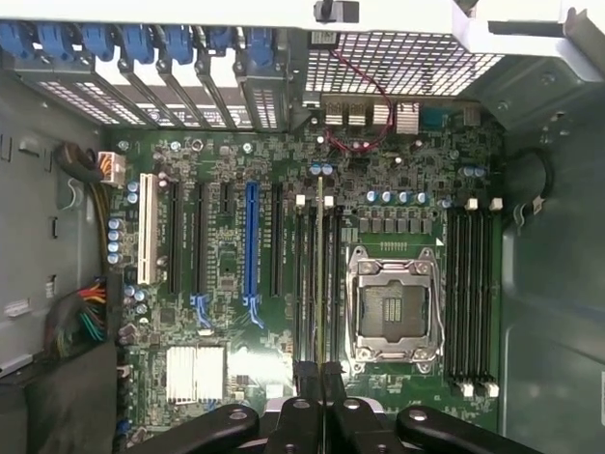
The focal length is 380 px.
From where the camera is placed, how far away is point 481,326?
1.017 ft

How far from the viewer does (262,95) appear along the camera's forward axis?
229 mm

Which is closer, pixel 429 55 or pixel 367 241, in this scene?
pixel 429 55

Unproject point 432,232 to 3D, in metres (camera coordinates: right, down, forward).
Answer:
(0.107, 0.004, 0.313)

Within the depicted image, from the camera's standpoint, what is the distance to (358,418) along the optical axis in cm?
10.0

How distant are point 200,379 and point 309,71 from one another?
24.1 cm

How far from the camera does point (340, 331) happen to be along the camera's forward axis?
1.009 ft

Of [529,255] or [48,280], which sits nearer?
[48,280]

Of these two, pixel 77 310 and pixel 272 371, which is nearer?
pixel 77 310

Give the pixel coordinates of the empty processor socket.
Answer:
(394, 305)

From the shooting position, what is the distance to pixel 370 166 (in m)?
0.31

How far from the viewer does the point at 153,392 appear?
0.993ft

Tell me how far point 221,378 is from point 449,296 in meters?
0.20

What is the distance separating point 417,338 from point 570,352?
10.4 cm

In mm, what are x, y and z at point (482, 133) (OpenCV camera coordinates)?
(151, -78, 317)

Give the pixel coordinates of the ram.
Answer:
(320,276)

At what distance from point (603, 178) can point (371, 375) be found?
0.688ft

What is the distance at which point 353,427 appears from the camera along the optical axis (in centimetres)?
9.5

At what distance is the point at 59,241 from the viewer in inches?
9.96
